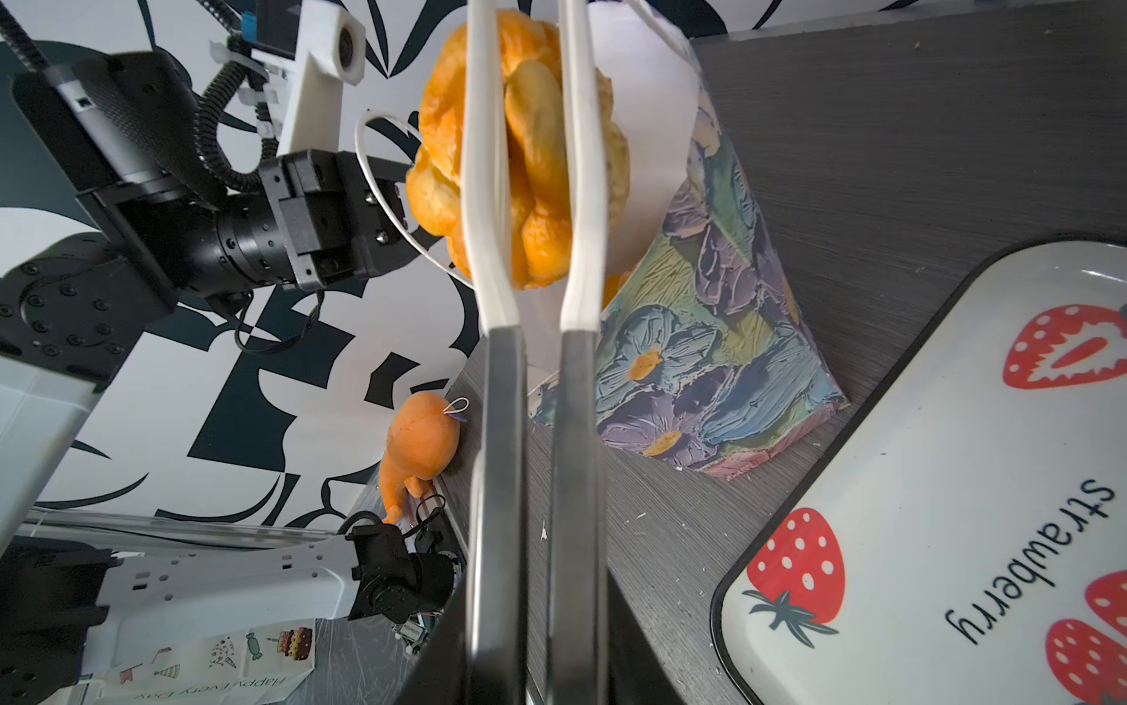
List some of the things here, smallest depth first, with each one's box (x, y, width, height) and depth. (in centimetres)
1. floral paper bag: [596, 81, 252, 398]; 20.7 cm
2. orange plush toy: [379, 391, 81, 132]; 56.8 cm

